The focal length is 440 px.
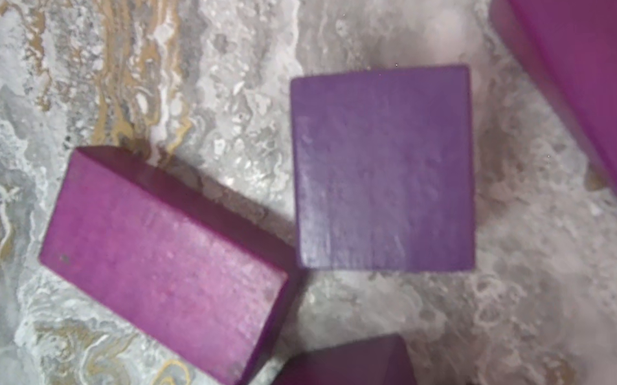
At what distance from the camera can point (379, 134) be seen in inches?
2.70

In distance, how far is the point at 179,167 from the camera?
0.377 feet

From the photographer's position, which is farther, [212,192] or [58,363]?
[58,363]

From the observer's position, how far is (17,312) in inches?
5.36

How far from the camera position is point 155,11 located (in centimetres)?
11.3

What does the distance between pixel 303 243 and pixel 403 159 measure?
21 mm

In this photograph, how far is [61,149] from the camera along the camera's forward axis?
0.126 m

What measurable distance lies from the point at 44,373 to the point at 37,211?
0.142 feet

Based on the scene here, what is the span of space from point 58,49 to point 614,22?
13.0cm

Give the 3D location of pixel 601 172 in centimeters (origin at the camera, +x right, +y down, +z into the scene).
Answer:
(5.7, -0.4, 7.9)

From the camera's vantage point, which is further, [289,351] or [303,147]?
[289,351]

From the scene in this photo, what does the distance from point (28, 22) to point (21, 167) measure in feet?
0.123

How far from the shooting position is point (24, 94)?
0.128 meters

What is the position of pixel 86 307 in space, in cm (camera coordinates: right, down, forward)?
(-6.0, 2.9, 12.8)

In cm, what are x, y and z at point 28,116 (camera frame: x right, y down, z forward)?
(-7.7, -2.0, 12.8)

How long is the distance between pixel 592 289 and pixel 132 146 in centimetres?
11.4

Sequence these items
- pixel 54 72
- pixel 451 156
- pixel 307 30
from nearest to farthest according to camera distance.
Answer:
pixel 451 156 → pixel 307 30 → pixel 54 72

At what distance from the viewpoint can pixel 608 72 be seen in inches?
2.63

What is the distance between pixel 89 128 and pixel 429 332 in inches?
3.96

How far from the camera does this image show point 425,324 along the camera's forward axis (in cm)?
9.9

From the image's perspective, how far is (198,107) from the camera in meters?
0.112

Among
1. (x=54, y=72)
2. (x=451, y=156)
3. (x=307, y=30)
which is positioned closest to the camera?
(x=451, y=156)

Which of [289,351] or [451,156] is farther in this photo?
[289,351]
